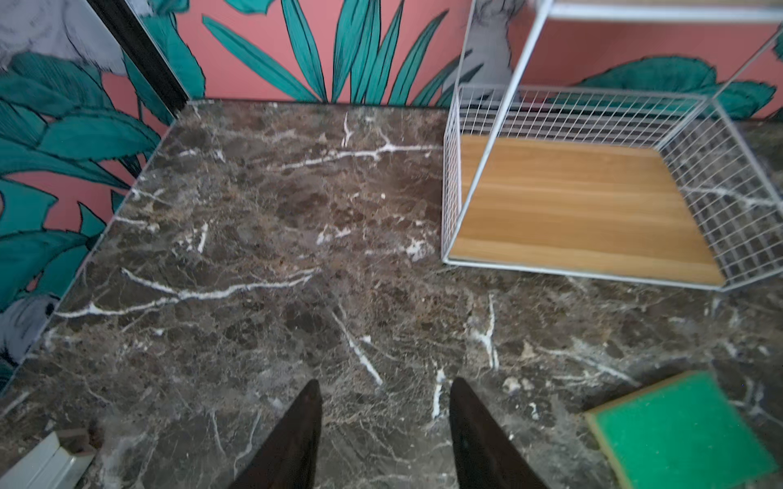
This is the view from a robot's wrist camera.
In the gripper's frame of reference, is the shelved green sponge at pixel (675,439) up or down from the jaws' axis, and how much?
Down 153 millimetres

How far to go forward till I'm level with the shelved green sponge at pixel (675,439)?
68 millimetres

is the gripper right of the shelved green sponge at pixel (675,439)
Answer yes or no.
No

